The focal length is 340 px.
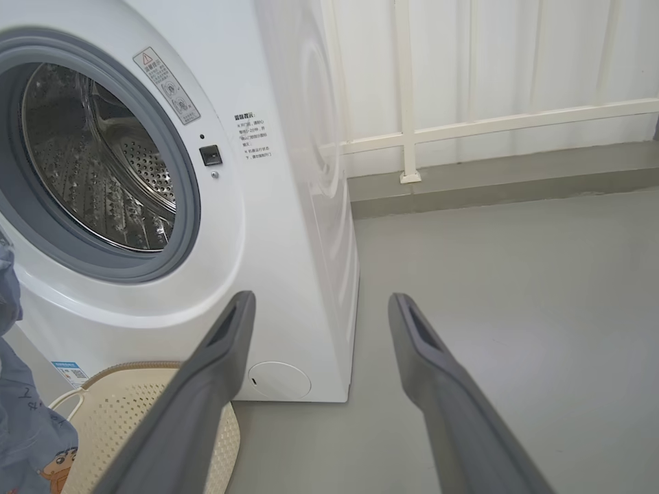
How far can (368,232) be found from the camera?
1.096 metres

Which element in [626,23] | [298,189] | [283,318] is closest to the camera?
[298,189]

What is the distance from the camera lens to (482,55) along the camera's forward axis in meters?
1.005

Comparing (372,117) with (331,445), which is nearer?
(331,445)

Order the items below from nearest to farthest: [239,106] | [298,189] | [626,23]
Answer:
[239,106], [298,189], [626,23]

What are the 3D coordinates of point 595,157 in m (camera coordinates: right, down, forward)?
(0.839, -0.283, 1.093)

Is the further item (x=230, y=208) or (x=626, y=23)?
(x=626, y=23)

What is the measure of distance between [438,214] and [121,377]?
3.158 feet

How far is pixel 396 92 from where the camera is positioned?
1.076 m

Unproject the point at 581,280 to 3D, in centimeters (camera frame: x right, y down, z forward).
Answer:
(53.0, 7.2, 73.4)

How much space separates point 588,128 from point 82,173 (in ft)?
4.694

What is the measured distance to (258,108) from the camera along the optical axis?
1.062 feet

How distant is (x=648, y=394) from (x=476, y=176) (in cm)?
77.1

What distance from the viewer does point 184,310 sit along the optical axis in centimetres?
50.7

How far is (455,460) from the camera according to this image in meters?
0.064

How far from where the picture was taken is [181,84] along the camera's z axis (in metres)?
0.333

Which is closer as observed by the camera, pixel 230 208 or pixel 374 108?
pixel 230 208

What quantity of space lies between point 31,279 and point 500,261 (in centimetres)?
95.3

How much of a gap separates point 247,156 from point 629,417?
0.622 metres

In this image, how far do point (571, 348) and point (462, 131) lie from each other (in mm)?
742

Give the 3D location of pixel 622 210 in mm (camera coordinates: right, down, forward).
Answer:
(795, -100, 939)

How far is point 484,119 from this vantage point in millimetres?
1097

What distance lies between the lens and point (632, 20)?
0.906 meters
